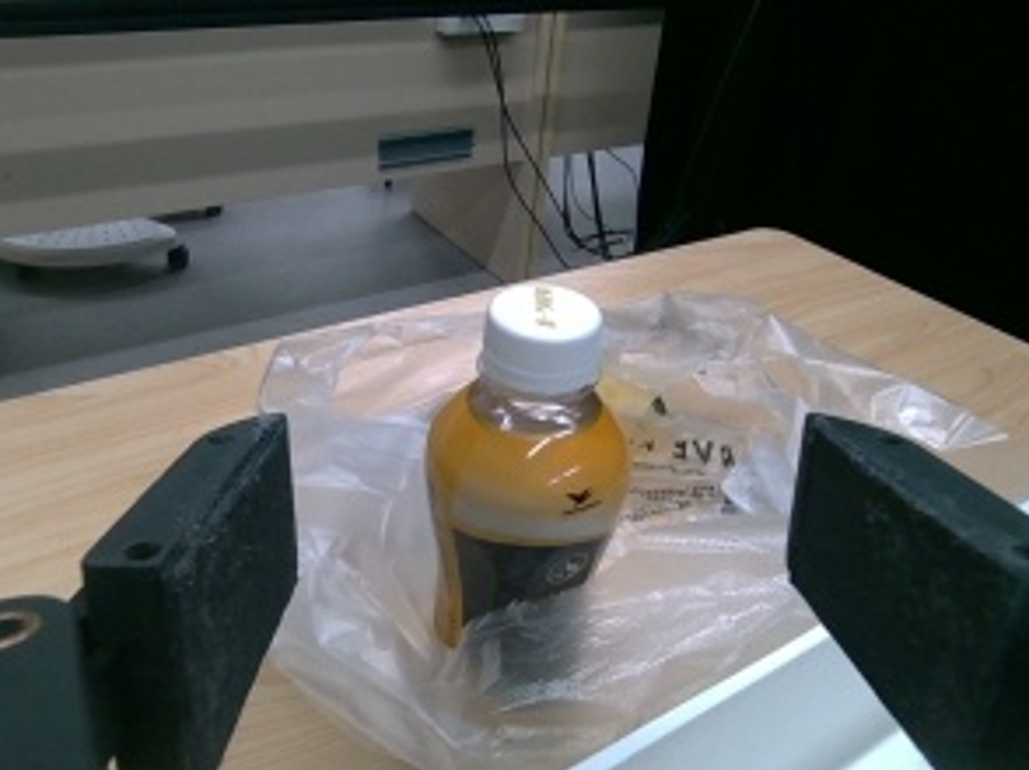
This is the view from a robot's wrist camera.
So which one is bigger in real life, the bottle seen at [526, 442] or the white cap seen at [540, 334]?
A: the bottle B: the white cap
-> A
i want the white cap seen at [540, 334] where the bottle seen at [526, 442] is. how far left/right, up/down and forward/back in camera terms?
A: left: 0.2 cm, down: 2.7 cm and forward: 1.2 cm B: left: 0.2 cm, up: 2.7 cm and forward: 1.2 cm
-> A
